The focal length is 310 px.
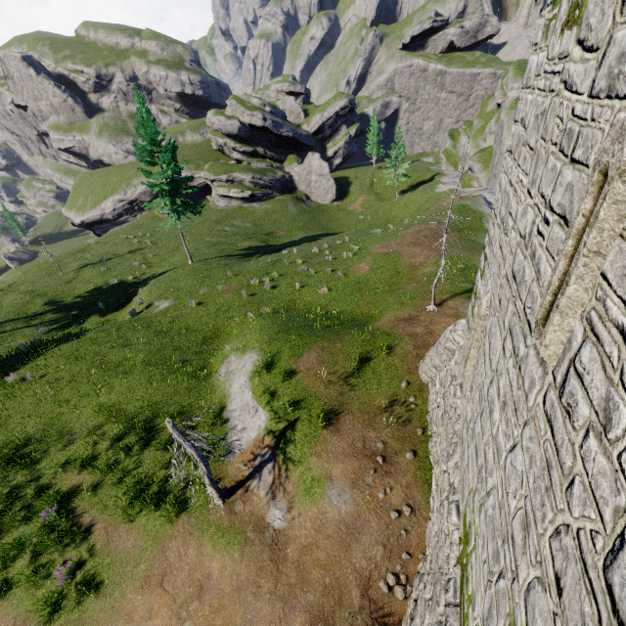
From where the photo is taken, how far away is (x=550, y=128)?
470 cm

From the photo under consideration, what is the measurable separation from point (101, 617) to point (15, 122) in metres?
97.1

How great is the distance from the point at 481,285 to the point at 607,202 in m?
6.43

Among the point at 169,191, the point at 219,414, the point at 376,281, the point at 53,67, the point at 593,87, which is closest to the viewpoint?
the point at 593,87

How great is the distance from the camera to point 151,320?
23.6 m

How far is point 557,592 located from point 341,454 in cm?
889

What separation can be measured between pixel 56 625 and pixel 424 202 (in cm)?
5197

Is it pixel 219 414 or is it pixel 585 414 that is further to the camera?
pixel 219 414

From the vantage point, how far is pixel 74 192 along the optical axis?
57500mm

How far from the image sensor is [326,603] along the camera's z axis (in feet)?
28.9

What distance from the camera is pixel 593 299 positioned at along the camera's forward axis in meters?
2.85

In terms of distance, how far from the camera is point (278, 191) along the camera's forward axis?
56.8 metres

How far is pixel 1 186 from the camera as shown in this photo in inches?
3098

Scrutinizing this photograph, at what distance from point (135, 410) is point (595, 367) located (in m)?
17.9

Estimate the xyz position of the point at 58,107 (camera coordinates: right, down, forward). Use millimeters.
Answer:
(-50217, -40579, 61688)

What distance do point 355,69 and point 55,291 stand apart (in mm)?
77037

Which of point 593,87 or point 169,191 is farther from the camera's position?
point 169,191

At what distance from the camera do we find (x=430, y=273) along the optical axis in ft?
72.0

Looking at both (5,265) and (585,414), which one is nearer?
(585,414)

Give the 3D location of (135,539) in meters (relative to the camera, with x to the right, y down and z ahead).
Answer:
(-6.31, 8.05, 11.12)

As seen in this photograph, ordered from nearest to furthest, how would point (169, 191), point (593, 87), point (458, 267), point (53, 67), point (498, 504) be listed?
1. point (593, 87)
2. point (498, 504)
3. point (458, 267)
4. point (169, 191)
5. point (53, 67)

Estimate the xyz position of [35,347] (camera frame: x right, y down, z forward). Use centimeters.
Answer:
(-1909, 239, 2155)

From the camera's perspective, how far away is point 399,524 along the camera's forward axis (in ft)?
31.5
